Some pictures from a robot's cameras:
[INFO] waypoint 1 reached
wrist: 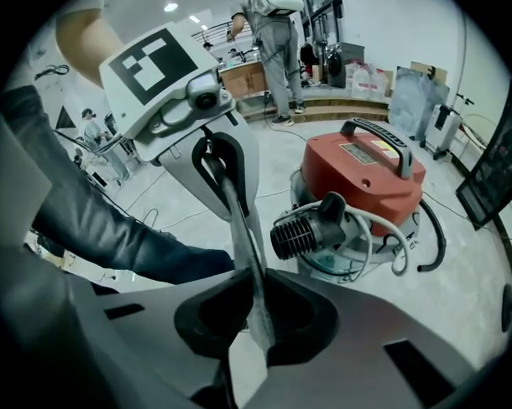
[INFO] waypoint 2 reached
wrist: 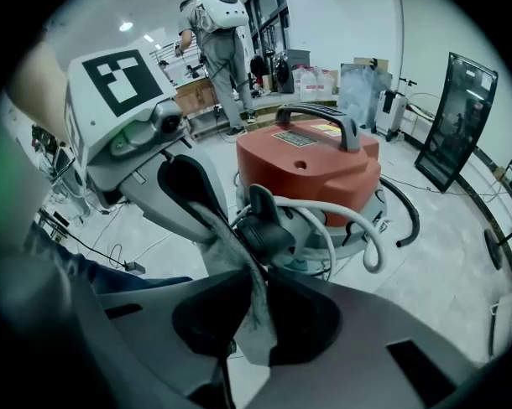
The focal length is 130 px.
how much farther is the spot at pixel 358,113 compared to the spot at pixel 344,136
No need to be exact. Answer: Approx. 104 cm.
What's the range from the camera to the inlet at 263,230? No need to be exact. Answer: Approx. 12 cm.
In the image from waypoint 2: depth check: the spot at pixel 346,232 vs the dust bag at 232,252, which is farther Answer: The spot at pixel 346,232.
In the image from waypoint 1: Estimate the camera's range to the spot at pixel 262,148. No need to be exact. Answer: Approx. 109 cm.
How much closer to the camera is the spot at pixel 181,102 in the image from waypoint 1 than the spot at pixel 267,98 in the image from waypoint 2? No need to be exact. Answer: 166 cm.
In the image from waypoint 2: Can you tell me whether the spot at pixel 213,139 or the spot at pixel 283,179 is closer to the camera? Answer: The spot at pixel 283,179.
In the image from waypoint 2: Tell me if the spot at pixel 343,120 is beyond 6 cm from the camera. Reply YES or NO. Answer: YES.
